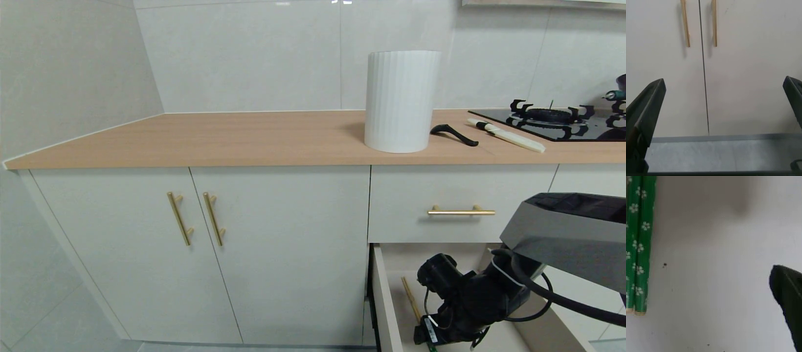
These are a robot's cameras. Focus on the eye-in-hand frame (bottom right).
[INFO] the chopsticks at 637,215 → pixel 728,202 length: 5.0 cm
[INFO] pixel 789,242 distance to camera: 18.8 cm
[INFO] depth reading for pixel 640,282: 16.0 cm
[INFO] distance from camera to pixel 661,304: 17.8 cm
[INFO] depth reading for pixel 745,257: 18.4 cm
[INFO] depth to the chopsticks at 637,215: 14.9 cm
[INFO] pixel 789,242 → pixel 661,304 length: 7.9 cm
[INFO] pixel 640,282 distance from pixel 724,182: 6.7 cm
